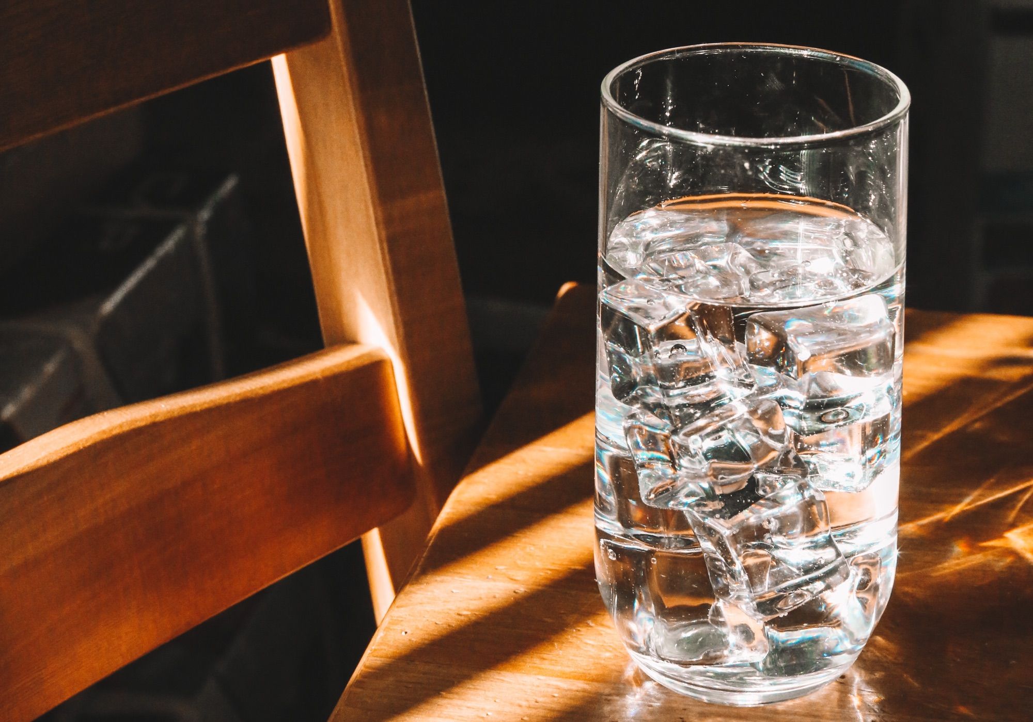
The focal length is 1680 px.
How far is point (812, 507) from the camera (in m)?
0.378
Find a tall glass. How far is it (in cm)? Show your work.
Pixel: (750, 363)
Edges: (745, 704), (755, 48)
Span in the image = √((755 - 745)² + (704 - 48)²) = 656 px
True span ≈ 15.1 cm
Depth = focal length × true span / span in the image = 1680 × 15.1 / 656 = 38.7 cm
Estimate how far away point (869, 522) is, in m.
0.390
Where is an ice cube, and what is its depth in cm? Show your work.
Pixel: (768, 545)
Edges: (688, 510), (845, 578)
Span in the image = √((845 - 688)² + (578 - 510)²) = 171 px
True span ≈ 3.9 cm
Depth = focal length × true span / span in the image = 1680 × 3.9 / 171 = 38.3 cm
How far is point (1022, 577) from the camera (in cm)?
44.8
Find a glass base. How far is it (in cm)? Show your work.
Pixel: (735, 683)
Edges: (642, 671), (843, 673)
Span in the image = √((843 - 642)² + (673 - 671)²) = 201 px
True span ≈ 4.7 cm
Depth = focal length × true span / span in the image = 1680 × 4.7 / 201 = 39.3 cm
